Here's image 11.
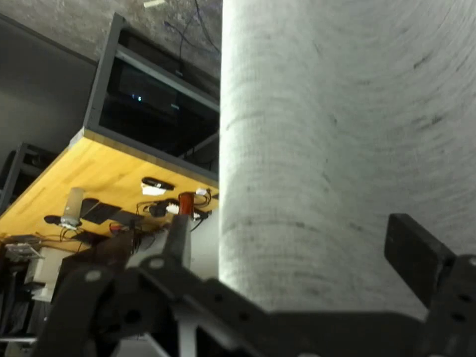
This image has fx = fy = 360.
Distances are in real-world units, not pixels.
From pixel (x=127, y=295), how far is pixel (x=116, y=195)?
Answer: 2.26 meters
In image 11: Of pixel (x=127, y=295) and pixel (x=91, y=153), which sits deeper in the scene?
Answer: pixel (x=91, y=153)
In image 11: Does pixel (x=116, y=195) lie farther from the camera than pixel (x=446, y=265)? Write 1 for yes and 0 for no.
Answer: 1
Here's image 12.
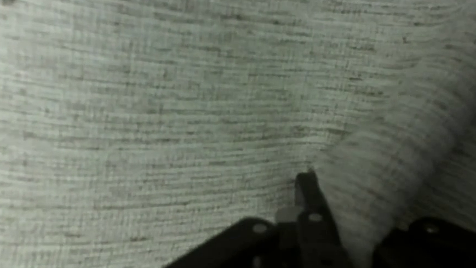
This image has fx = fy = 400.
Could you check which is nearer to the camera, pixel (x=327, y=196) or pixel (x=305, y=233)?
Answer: pixel (x=305, y=233)
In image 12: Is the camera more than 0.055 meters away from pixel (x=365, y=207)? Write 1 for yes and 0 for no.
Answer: 1
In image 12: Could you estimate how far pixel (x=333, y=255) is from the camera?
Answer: 0.10 meters
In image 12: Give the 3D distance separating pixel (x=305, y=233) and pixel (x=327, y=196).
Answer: 0.03 meters
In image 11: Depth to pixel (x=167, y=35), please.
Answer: 2.21 meters
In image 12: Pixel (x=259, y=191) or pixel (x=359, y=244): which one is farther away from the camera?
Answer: pixel (x=259, y=191)
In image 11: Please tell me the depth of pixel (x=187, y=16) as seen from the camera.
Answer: 2.08 meters
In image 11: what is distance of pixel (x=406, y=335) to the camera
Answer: 0.09 meters
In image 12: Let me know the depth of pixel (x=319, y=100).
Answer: 0.17 meters
